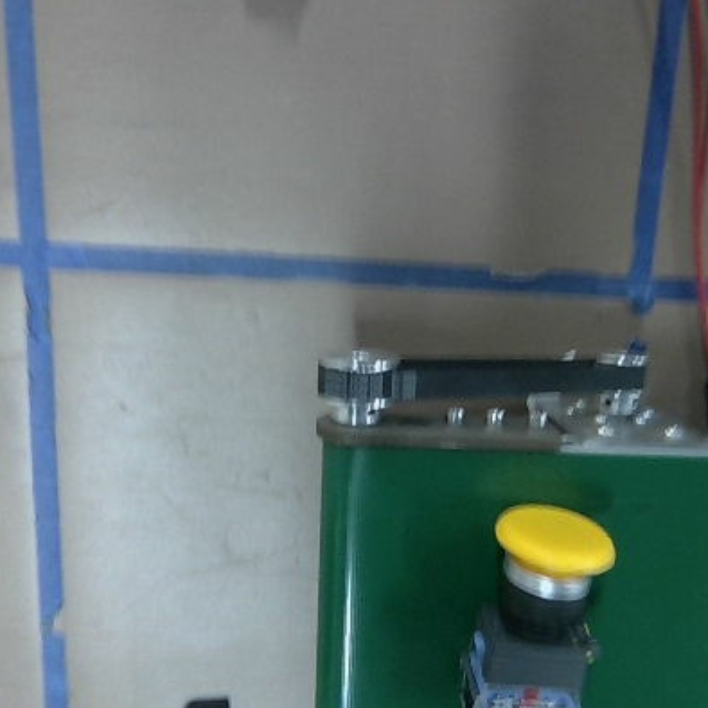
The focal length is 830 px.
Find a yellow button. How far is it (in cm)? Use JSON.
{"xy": [556, 543], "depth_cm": 27.0}
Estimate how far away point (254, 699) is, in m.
0.370
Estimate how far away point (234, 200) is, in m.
0.318
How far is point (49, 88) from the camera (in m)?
0.303
